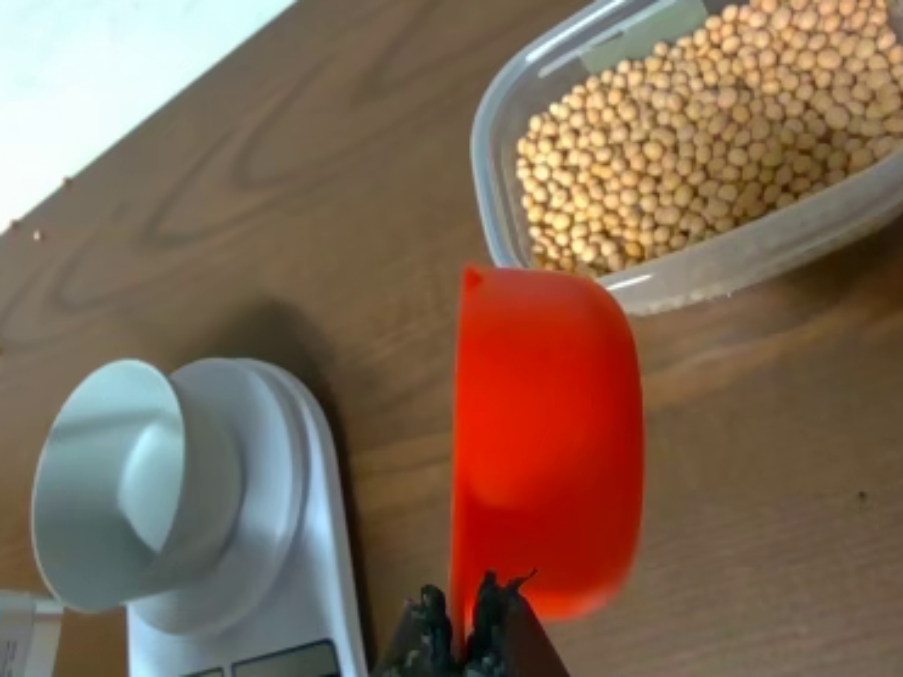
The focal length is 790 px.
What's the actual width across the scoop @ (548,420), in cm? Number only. 2.8
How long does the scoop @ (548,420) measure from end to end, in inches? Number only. 2.1
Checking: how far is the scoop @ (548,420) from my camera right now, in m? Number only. 0.112
